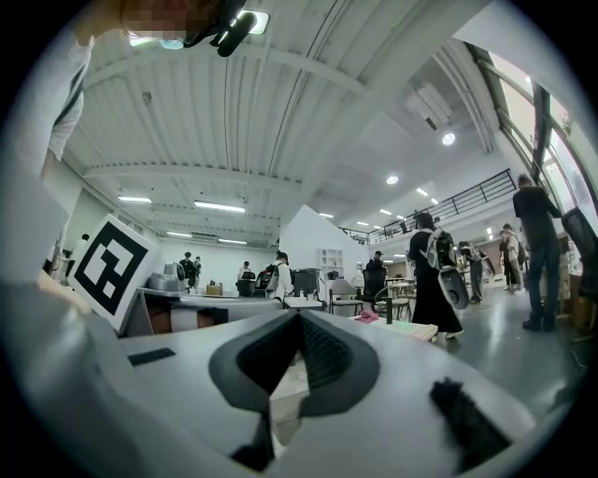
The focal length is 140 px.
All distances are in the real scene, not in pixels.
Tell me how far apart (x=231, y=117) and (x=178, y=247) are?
17.295 feet

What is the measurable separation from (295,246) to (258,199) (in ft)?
6.001

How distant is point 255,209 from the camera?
3645mm

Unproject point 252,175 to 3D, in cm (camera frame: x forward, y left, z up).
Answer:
(228.5, 86.8, 114.1)

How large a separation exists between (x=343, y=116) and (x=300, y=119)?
513 mm

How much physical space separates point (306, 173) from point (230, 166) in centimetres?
133.0

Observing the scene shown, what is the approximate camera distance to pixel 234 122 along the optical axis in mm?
1360

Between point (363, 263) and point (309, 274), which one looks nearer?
point (309, 274)

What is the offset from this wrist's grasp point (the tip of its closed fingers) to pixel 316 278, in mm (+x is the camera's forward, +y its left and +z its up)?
(3216, -356, -877)

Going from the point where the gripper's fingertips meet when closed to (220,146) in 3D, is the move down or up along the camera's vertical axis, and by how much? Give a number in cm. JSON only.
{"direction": "up", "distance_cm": 144.2}

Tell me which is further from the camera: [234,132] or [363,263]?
[363,263]

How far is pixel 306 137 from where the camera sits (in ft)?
5.427

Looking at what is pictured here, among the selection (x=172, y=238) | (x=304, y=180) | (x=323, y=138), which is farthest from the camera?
(x=172, y=238)

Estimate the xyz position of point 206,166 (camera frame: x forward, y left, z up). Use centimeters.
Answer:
(201.7, 165.6, 129.0)

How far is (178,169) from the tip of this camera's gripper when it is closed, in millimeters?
3053

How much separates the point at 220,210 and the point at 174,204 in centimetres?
139.6

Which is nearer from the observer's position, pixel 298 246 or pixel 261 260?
pixel 298 246

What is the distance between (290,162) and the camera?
6.928 feet

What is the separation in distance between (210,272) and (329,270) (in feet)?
14.621

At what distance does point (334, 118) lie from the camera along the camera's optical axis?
1352 millimetres

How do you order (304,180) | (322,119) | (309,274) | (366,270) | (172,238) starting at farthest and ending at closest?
1. (172,238)
2. (309,274)
3. (366,270)
4. (304,180)
5. (322,119)

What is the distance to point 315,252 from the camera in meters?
4.642

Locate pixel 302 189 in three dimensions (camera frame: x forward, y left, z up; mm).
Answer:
(2533, -8, 960)

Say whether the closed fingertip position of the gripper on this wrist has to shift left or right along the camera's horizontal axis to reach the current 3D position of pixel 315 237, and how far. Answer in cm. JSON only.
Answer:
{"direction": "right", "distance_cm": 47.5}

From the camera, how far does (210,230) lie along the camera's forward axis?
463.6cm

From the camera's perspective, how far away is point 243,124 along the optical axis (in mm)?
1403

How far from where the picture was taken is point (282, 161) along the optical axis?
2.073 metres
